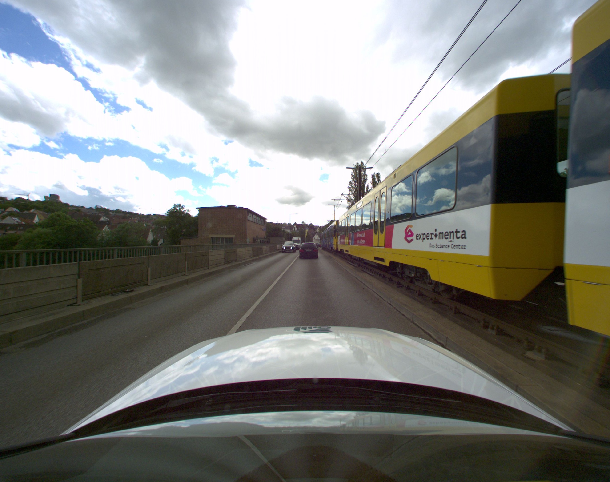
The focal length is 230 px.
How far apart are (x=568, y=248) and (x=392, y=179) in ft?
17.1

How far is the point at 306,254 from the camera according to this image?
785 inches

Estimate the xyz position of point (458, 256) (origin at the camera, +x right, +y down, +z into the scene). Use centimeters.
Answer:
(246, 28, 377)

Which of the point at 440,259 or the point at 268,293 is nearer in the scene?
the point at 440,259

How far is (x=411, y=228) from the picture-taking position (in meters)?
5.59

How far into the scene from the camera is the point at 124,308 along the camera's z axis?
18.1 feet

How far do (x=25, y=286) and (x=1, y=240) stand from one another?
390 feet

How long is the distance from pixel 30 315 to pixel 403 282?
28.5ft

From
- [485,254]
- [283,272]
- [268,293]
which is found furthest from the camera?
[283,272]

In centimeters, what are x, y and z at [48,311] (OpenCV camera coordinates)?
(-505, 137, 442)

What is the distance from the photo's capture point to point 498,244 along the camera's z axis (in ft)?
11.4

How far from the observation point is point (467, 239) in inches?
140

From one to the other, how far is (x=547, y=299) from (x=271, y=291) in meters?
6.07

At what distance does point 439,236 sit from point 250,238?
174 feet

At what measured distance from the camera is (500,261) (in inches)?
133

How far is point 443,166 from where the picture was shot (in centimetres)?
423

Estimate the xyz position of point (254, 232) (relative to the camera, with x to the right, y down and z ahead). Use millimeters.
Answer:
(-14066, -1908, 58803)

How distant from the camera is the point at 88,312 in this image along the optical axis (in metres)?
4.67

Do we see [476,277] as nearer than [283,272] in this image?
Yes

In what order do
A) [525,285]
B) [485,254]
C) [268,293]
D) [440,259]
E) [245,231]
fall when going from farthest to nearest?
[245,231] > [268,293] > [440,259] > [485,254] > [525,285]

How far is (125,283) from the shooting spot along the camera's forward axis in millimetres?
6248

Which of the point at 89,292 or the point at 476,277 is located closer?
the point at 476,277

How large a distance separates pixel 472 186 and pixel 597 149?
1540 mm
